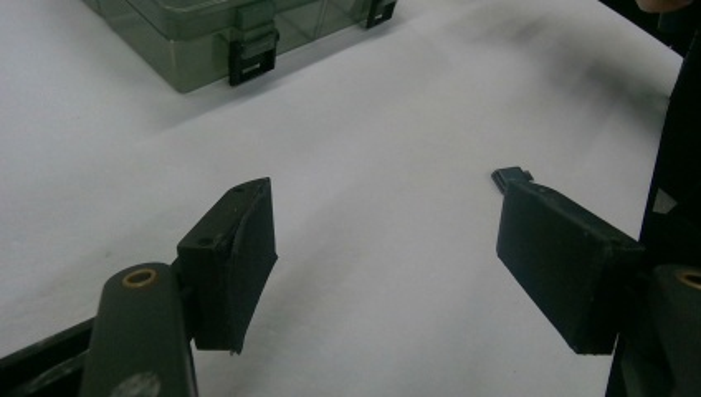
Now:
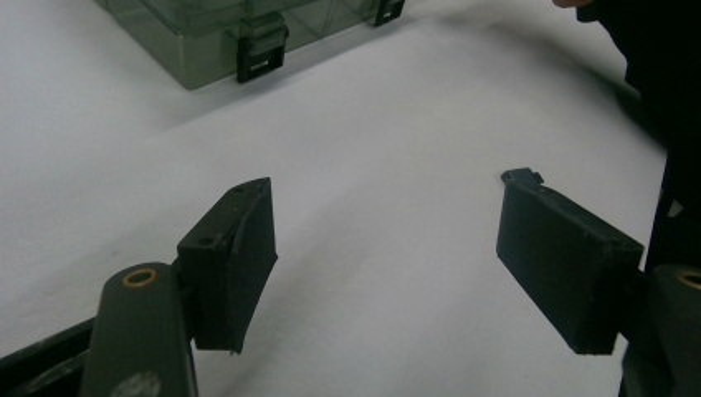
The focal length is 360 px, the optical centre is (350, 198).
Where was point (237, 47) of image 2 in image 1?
[228, 50]
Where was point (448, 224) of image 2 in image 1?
[439, 222]
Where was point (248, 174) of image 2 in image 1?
[245, 175]
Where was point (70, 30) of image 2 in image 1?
[63, 35]
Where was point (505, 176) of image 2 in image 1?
[495, 175]
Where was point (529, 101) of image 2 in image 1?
[521, 101]
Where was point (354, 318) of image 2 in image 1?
[345, 316]
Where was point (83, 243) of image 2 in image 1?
[77, 245]
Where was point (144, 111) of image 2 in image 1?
[137, 115]
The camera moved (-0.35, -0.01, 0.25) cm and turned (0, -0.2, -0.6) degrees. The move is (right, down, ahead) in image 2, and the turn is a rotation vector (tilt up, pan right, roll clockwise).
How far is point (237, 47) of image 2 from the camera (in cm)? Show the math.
In image 1: (228, 50)
Lens distortion: small
Without the rotation = (228, 50) rotated by (0, 0.2, 0.6) degrees = (231, 49)
Shift in x = 231 - 237 = -6 px, too small to triangulate
Estimated depth ≈ 17.0 cm
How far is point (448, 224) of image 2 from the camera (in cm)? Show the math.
In image 1: (439, 222)
Lens distortion: small
Without the rotation = (439, 222) rotated by (0, 0.2, 0.6) degrees = (440, 223)
Shift in x = 440 - 448 = -8 px, too small to triangulate
Estimated depth ≈ 18.1 cm
